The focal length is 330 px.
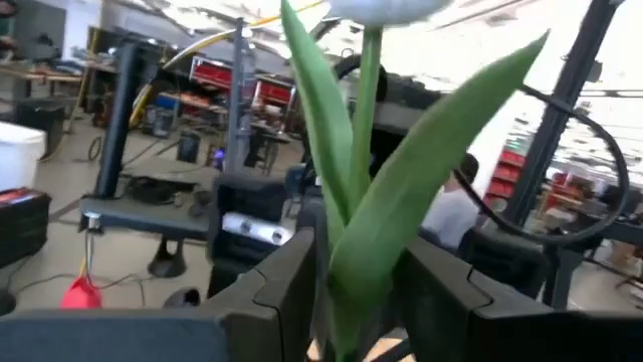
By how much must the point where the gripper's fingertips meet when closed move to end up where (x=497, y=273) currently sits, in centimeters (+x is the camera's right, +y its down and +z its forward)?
(8.5, 2.9, 6.7)

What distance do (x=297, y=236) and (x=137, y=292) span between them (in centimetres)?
224.2

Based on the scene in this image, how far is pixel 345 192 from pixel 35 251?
2.620 m

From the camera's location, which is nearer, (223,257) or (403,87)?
(223,257)

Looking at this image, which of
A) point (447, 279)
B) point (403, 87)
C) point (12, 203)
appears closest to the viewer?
point (447, 279)

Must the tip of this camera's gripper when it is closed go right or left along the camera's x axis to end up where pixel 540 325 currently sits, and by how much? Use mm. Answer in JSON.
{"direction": "right", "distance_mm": 18}

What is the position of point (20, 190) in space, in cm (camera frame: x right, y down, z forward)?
(-179.2, 3.9, 189.9)

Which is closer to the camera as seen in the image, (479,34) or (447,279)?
(447,279)

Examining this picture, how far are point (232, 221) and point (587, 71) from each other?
64.3cm

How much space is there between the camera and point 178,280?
2149 mm

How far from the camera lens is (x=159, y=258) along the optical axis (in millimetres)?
2212

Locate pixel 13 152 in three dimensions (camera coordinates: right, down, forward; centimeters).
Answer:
(-200.8, -20.4, 208.1)

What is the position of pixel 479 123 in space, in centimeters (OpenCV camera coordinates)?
(3.6, -1.4, 7.5)

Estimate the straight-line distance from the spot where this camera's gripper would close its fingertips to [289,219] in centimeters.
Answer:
9.1

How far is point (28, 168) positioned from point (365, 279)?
2.884 meters

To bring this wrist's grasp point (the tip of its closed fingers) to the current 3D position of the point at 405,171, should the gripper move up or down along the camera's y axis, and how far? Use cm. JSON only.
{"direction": "up", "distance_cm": 2.2}

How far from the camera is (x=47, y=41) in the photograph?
3927 millimetres

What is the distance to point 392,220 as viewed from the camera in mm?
84

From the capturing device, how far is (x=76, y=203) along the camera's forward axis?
2.691 meters

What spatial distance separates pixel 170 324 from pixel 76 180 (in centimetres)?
386.6

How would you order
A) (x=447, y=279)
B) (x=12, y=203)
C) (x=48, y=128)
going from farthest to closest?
1. (x=48, y=128)
2. (x=12, y=203)
3. (x=447, y=279)

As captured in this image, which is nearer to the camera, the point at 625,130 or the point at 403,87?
the point at 403,87

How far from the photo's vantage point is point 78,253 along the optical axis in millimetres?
2095

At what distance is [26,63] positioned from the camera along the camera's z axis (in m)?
3.654

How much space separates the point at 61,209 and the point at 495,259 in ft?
10.475

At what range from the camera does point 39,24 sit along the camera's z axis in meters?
3.841

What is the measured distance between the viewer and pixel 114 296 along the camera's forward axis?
185.1 cm
